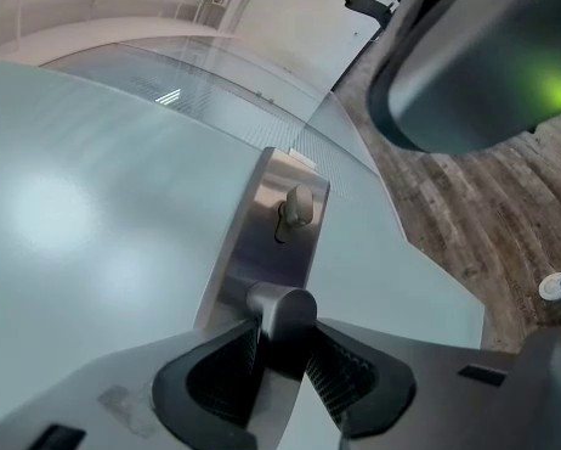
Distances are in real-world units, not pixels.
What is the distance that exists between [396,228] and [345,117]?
6.164ft

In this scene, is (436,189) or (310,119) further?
(310,119)

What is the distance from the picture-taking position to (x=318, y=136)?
1.18 meters

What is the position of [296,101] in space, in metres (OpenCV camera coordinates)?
(0.147, -1.080, 1.437)

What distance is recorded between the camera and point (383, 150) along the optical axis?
1531 millimetres

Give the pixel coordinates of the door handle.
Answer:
(278, 302)

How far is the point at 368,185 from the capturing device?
1.17 meters

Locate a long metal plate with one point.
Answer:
(249, 240)

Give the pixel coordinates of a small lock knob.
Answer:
(299, 209)

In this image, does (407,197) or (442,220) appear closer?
(442,220)

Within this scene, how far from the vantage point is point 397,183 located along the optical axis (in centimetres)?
125.8

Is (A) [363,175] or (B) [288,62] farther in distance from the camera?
(B) [288,62]

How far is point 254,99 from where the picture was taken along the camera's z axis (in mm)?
1023

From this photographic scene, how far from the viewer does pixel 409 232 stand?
1022 mm

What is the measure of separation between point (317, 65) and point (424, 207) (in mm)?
3348

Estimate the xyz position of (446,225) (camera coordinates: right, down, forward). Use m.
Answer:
(0.919, -0.002, 0.822)

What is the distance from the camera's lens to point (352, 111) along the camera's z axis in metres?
2.37

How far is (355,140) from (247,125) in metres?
1.33

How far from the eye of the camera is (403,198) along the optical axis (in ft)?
3.79

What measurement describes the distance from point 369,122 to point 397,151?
2.566ft
